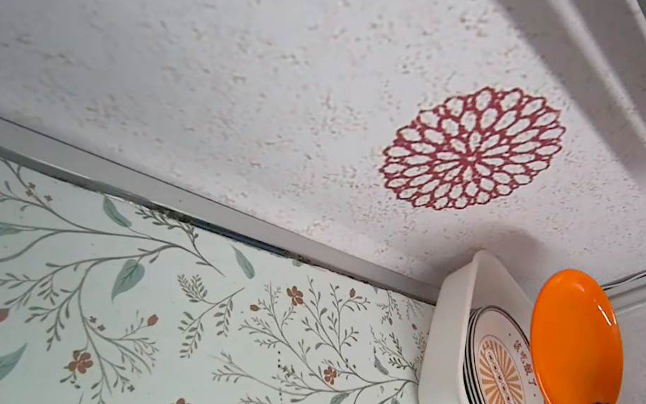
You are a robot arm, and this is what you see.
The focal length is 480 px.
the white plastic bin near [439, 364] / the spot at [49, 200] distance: 368 mm
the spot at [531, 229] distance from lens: 560 mm
